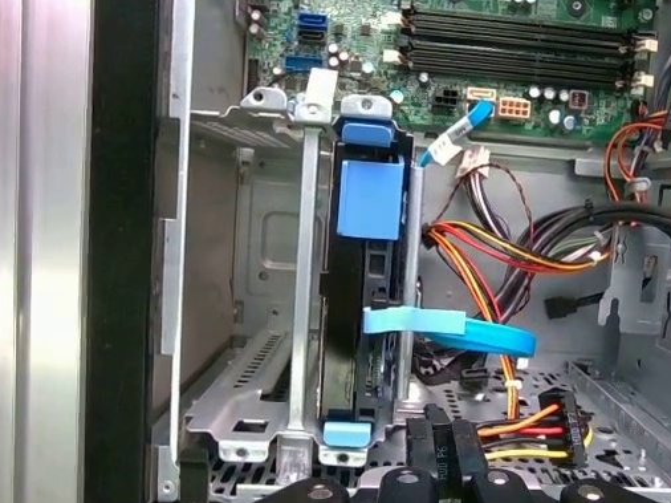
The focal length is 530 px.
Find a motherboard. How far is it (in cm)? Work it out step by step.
Location: (435, 12)
Edges: (247, 8), (652, 33)
Apparent size = sqrt((652 - 247)^2 + (33 - 8)^2) = 406 px
Actual size: about 23.7 cm
Distance = focal length * actual size / apparent size = 530 * 23.7 / 406 = 30.9 cm
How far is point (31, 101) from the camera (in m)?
0.32
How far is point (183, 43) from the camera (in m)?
0.16
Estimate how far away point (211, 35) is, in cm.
25.0
